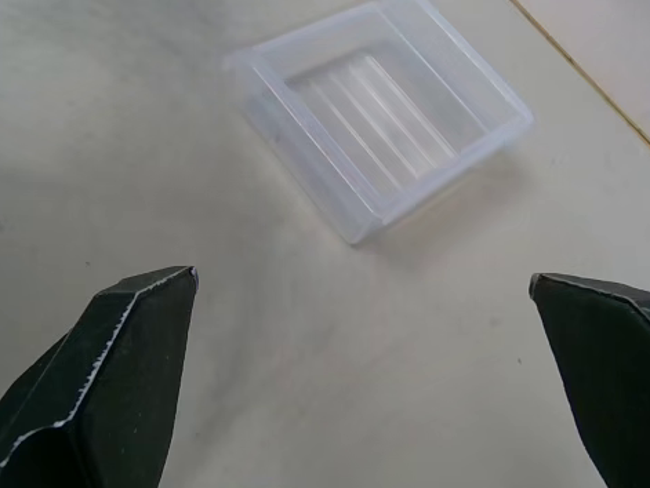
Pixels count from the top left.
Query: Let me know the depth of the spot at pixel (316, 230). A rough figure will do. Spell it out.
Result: twenty-four centimetres
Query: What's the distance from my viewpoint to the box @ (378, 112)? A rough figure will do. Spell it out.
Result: twenty-seven centimetres
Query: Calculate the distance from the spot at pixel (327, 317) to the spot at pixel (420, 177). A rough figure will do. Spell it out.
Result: nine centimetres
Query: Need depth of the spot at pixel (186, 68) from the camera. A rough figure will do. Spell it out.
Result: twenty-five centimetres
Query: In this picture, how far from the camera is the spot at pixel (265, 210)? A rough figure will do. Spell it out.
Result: twenty-three centimetres
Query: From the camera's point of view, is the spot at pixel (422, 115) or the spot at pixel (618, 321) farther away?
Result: the spot at pixel (422, 115)
